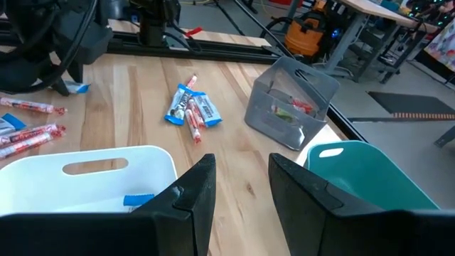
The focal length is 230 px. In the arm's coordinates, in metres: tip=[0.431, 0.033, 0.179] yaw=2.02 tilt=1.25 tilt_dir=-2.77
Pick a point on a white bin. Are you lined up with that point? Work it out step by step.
White bin: pixel (40, 190)
Going straight down, the gripper lands: below the picture
Gap right in the picture ≈ -0.156 m
Gap up in the picture ≈ 0.052 m
Picture right, in the arm's axes = (cos(yaw), sin(yaw)) = (cos(2.02), sin(2.02)) = (-0.434, 0.901)
Picture up, in the arm's axes = (-sin(yaw), cos(yaw)) = (-0.901, -0.434)
Move = gap right × picture right + gap up × picture up = -0.156 × (-0.434, 0.901) + 0.052 × (-0.901, -0.434) = (0.021, -0.163) m
New position = tip + move = (0.431, 0.033) + (0.021, -0.163) = (0.452, -0.130) m
Length of the move = √(0.021² + (-0.163)²) = 0.164 m
Lined up (within 0.02 m)? 0.164 ≥ 0.02, so no
